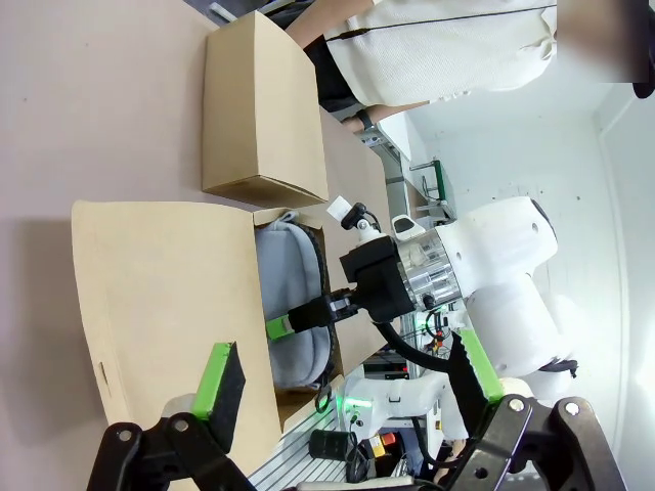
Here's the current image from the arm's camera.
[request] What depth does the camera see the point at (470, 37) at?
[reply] 69.5 centimeters
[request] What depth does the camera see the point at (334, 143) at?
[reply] 84.6 centimeters
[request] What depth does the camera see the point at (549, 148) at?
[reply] 311.3 centimeters
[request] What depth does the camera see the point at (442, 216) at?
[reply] 227.6 centimeters
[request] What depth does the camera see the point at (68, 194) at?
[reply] 26.8 centimeters
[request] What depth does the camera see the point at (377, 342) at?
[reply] 95.9 centimeters
